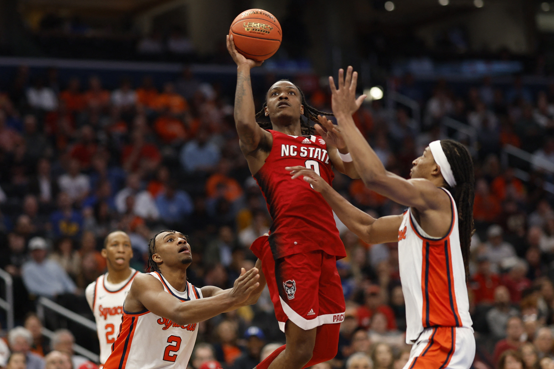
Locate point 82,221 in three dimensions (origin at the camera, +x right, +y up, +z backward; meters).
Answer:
(-3.41, -0.65, -23.54)

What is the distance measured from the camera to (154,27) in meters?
48.6

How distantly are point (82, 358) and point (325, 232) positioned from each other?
890 centimetres

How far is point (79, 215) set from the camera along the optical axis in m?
23.7

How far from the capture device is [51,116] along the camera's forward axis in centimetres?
2821

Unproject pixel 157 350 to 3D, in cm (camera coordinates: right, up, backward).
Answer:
(-86, -121, -973)

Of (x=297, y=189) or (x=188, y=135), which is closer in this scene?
(x=297, y=189)

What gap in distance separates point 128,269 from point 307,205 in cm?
426

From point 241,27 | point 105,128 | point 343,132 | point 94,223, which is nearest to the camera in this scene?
point 343,132

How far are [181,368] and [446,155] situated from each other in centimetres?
275

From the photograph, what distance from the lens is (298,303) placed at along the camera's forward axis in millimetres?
9078

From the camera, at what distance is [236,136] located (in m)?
30.9

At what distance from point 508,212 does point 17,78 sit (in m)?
11.5

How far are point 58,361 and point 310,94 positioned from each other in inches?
838

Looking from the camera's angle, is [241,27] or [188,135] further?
[188,135]

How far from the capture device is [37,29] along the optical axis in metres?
38.5

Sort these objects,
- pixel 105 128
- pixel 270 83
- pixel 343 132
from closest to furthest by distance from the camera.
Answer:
pixel 343 132
pixel 105 128
pixel 270 83

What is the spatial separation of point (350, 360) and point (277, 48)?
7.40 m

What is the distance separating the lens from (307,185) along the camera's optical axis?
9.55 meters

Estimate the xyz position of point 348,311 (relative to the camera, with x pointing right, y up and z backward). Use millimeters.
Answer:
(1071, -1907, -20095)

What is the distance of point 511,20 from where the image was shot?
5010 cm

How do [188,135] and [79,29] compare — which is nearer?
[188,135]

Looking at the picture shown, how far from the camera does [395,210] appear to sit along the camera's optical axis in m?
28.2
